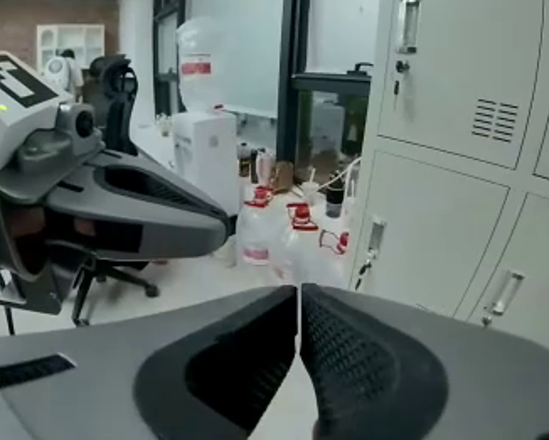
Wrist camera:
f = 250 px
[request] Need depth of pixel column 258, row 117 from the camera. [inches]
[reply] 76.0 in
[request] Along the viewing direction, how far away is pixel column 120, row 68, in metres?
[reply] 0.906 m
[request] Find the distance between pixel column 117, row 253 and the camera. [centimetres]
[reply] 13.7 cm
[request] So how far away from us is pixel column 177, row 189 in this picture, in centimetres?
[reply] 17.3 cm
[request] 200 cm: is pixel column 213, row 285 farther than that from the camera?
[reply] no
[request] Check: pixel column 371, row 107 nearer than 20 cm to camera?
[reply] no
